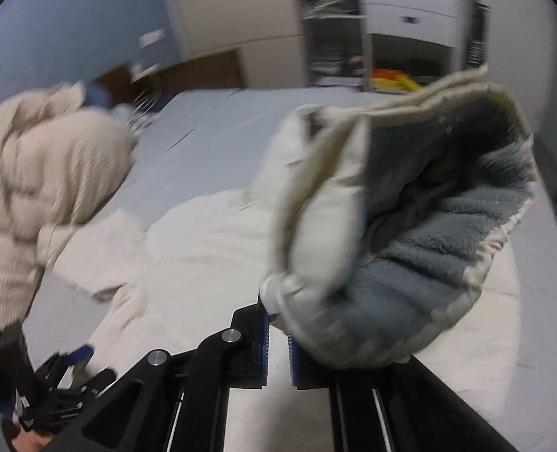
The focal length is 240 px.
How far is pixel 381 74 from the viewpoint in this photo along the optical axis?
1242 millimetres

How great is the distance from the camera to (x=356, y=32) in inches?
46.07

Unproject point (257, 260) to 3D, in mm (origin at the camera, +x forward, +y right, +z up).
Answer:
(335, -30, -49)

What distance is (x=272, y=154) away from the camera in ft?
1.328

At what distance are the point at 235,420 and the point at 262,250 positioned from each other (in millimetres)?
235

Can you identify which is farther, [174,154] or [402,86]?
[402,86]

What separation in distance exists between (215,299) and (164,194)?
1.177ft

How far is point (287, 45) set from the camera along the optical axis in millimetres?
1146

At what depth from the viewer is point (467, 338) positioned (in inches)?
7.29

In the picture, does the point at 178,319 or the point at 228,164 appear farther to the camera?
the point at 228,164

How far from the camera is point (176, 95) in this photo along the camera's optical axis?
1.089m

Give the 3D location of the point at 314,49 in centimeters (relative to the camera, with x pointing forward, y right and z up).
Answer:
(136.4, 26.5, 128.8)

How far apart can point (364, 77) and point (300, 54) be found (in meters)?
0.437

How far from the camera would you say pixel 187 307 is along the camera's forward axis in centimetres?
30.3

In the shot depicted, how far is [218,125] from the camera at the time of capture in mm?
732

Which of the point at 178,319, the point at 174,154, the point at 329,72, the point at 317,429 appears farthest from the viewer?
the point at 329,72

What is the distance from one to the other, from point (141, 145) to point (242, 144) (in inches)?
20.60

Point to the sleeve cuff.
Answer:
(396, 226)
